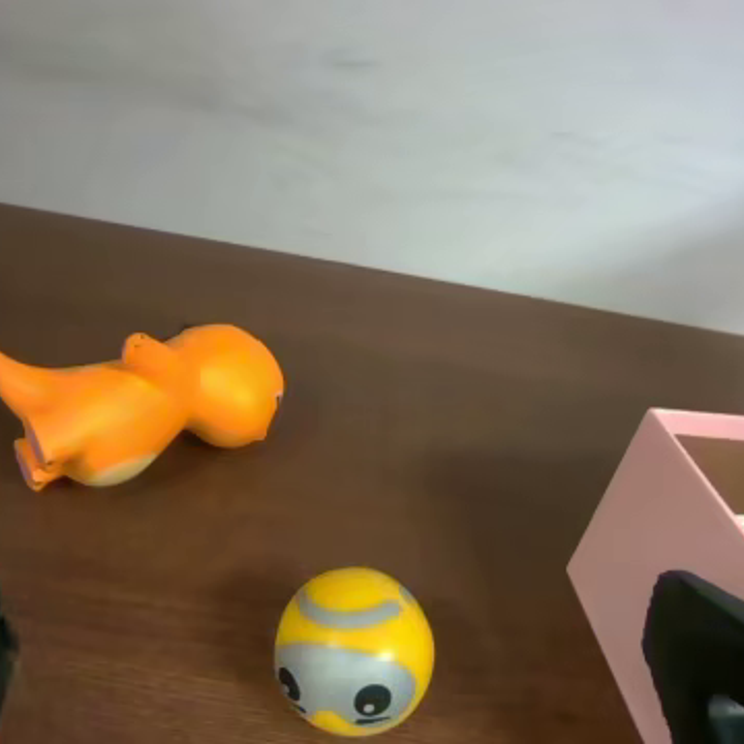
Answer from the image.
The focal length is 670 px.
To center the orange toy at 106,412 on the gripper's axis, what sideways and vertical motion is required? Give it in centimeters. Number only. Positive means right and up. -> (-10.4, -7.8)
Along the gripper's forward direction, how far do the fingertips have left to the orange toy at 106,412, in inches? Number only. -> 7.7
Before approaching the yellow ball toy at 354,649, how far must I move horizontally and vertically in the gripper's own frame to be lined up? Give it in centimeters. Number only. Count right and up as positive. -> (0.7, -11.0)
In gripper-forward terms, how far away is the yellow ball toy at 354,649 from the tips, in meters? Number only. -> 0.091
